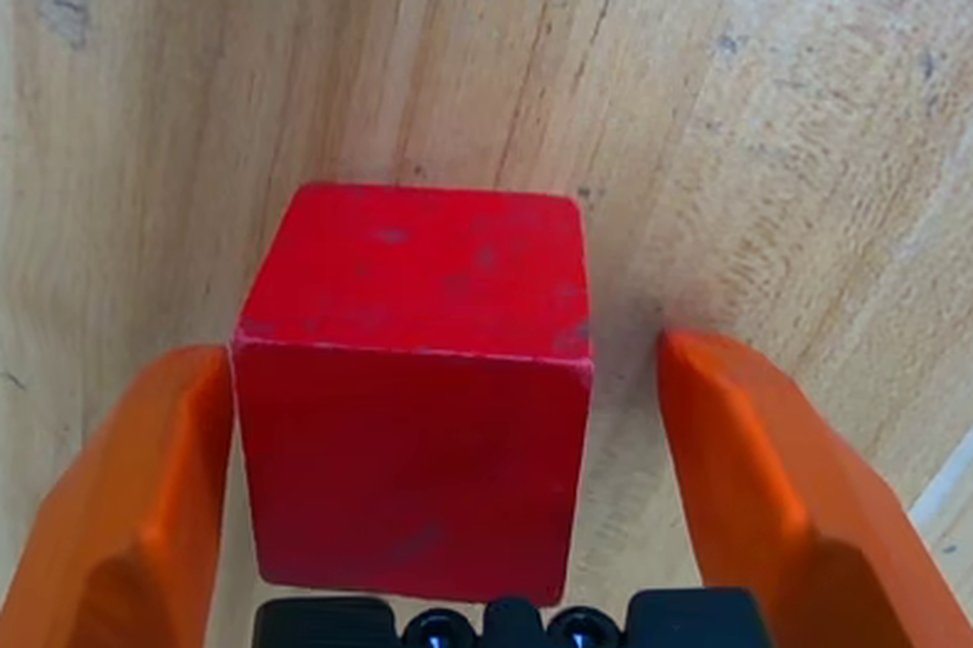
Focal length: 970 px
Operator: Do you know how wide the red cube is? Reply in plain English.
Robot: Close to 3.8 cm.
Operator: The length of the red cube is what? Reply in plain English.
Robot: Estimated 5.4 cm.
